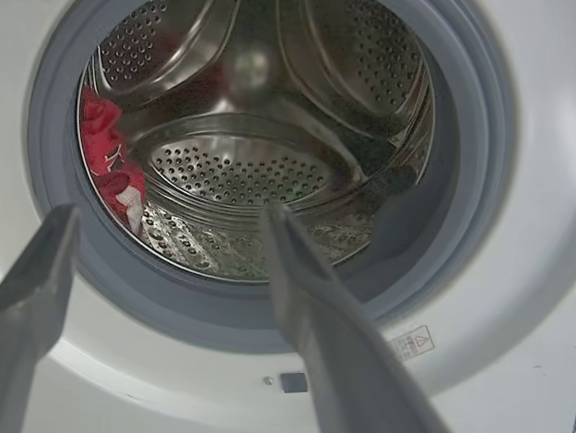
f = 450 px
<question>How far into the scene is the spot at pixel (372, 90), counting from the camera? Roughly is fine. Don't use digits.</question>
<answer>Sixty-nine centimetres</answer>
<question>what is distance of the spot at pixel (200, 173) to the camera
Roughly is fine. Don't use digits.</question>
<answer>Seventy-six centimetres</answer>
<question>Please estimate how far the spot at pixel (94, 225) lies from the spot at pixel (470, 255). Roughly is fine. Don't use digits.</question>
<answer>Thirty-one centimetres</answer>
<question>Quick sanity check: the spot at pixel (416, 349) more than 70 centimetres out from the camera? Yes or no?</question>
<answer>No</answer>
<question>For the log: distance between the spot at pixel (372, 90) and the spot at pixel (24, 278)? Roughly is fine. Don't use digits.</question>
<answer>Sixty-six centimetres</answer>
<question>For the spot at pixel (470, 255) and the spot at pixel (24, 278), how much farther from the camera is the first? Roughly is fine. Don't use digits.</question>
<answer>Thirty centimetres</answer>
